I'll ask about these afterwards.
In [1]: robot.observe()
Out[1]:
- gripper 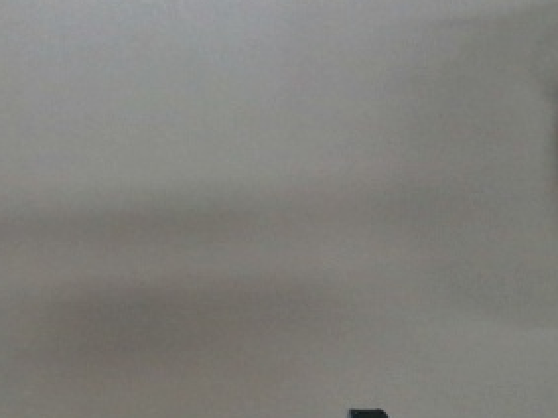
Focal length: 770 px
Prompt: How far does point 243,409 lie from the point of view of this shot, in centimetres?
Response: 63.3

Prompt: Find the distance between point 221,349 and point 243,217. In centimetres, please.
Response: 10.9

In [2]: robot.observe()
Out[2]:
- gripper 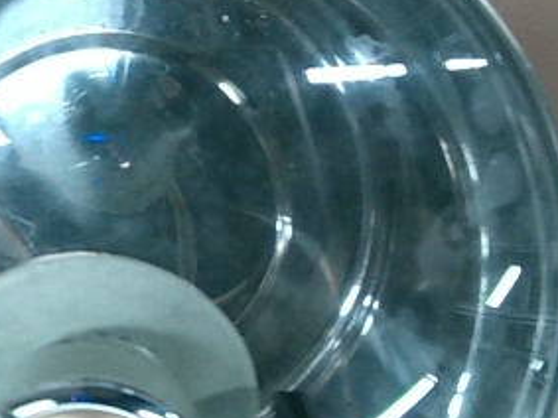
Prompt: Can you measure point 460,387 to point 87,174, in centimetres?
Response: 12.8

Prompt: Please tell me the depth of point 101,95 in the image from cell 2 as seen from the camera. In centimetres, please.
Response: 24.1

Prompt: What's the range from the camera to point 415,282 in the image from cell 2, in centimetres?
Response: 23.1

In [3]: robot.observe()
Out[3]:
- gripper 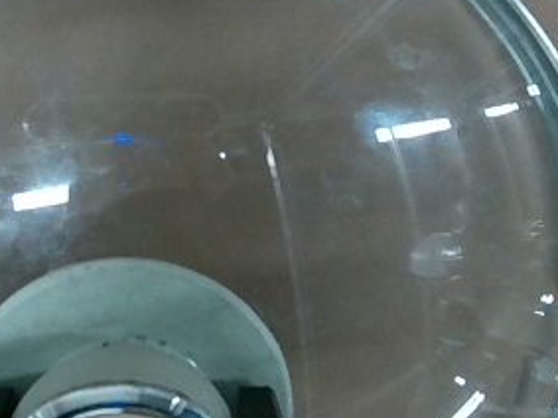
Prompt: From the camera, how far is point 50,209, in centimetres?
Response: 18.8

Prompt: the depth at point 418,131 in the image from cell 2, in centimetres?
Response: 21.4

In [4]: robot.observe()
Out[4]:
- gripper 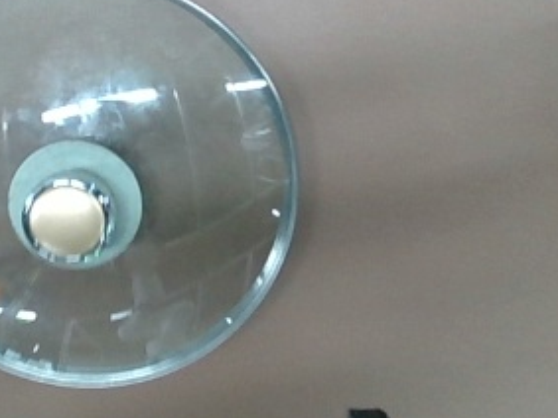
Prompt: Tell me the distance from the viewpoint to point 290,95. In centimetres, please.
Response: 42.3

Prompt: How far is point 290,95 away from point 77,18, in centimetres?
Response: 12.4

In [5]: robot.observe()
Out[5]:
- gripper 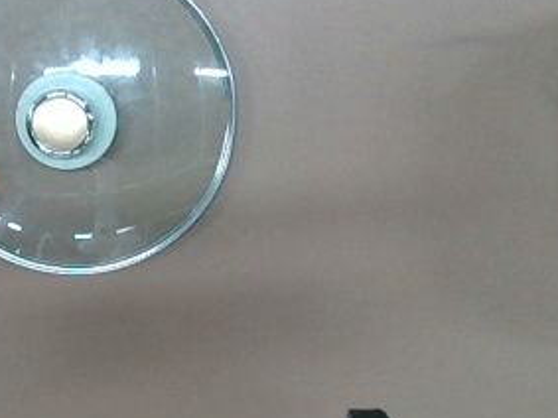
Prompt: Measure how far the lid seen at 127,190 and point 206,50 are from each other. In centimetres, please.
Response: 11.9

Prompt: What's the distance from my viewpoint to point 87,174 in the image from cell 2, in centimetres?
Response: 24.4

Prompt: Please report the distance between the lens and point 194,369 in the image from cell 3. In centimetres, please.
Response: 15.1

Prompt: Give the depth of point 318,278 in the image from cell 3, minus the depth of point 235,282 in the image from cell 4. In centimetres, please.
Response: -24.0

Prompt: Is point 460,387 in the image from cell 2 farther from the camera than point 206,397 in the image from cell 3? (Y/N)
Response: Y

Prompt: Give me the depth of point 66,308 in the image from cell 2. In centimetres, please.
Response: 14.9

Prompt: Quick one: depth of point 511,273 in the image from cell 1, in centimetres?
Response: 63.3

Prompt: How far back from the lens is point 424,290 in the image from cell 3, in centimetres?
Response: 21.6

